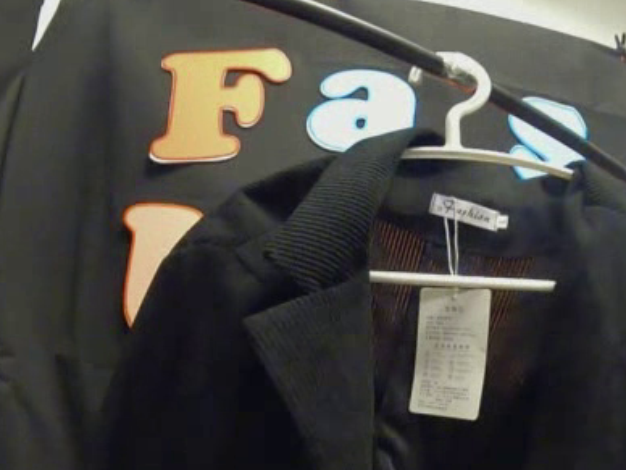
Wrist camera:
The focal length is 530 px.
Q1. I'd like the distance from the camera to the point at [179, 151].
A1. Looks like 965 mm.

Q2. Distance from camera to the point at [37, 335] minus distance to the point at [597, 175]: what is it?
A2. Around 553 mm, I think.

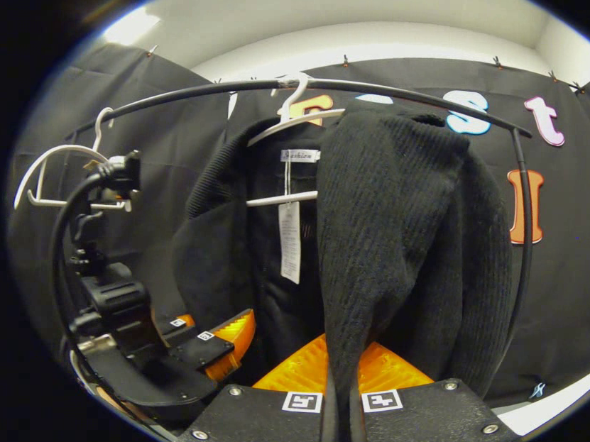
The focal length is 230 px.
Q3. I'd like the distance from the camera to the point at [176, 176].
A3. Looks like 919 mm.

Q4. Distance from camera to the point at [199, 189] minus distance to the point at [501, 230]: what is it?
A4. Around 153 mm, I think.

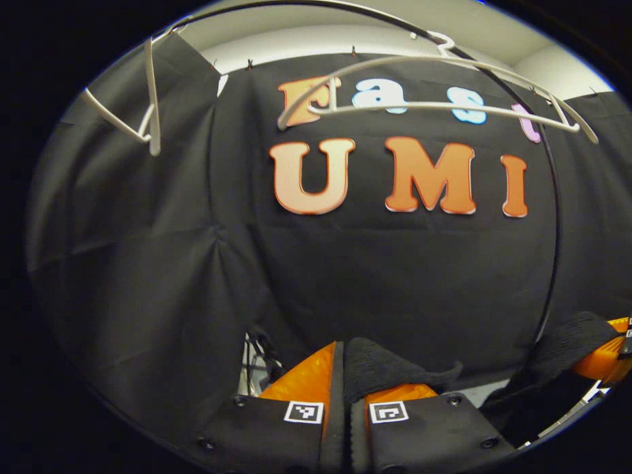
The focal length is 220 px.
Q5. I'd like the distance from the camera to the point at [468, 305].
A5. Looks like 641 mm.

